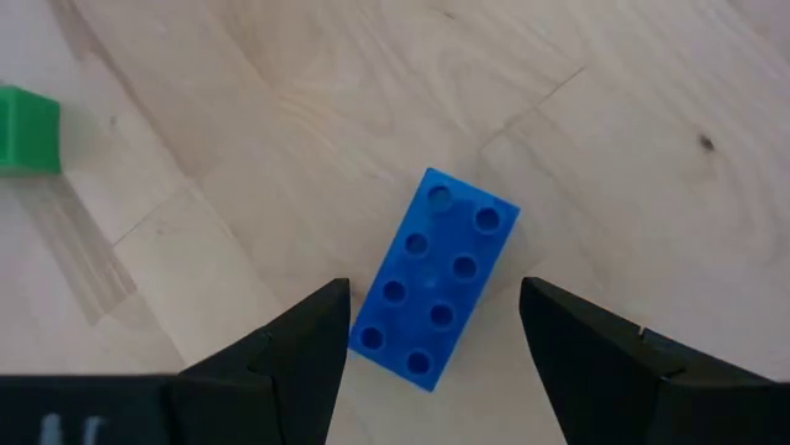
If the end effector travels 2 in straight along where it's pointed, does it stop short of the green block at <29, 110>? Yes
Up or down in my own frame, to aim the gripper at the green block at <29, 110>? Up
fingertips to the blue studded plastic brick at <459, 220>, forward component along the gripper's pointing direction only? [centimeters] 2.1 cm
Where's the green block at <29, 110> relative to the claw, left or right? Left
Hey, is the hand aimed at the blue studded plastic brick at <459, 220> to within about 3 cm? Yes
